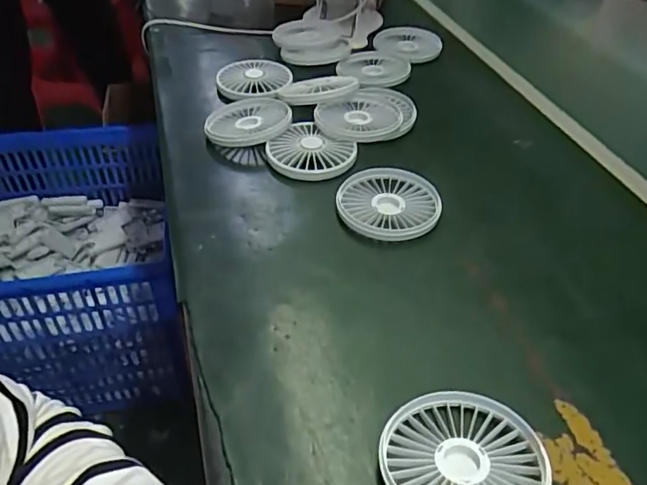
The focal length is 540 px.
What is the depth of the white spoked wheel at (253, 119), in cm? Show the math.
Endpoints: (203, 130), (292, 114)
True size: about 9.2 cm
Size in pixels = sqrt((292 - 203)^2 + (130 - 114)^2) = 90 px
Depth = focal length * true size / size in pixels = 540 * 9.2 / 90 = 55.2 cm
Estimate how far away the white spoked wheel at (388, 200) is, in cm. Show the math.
Endpoints: (335, 204), (442, 204)
True size: about 9.4 cm
Size in pixels = 442 - 335 = 107 px
Depth = focal length * true size / size in pixels = 540 * 9.4 / 107 = 47.4 cm
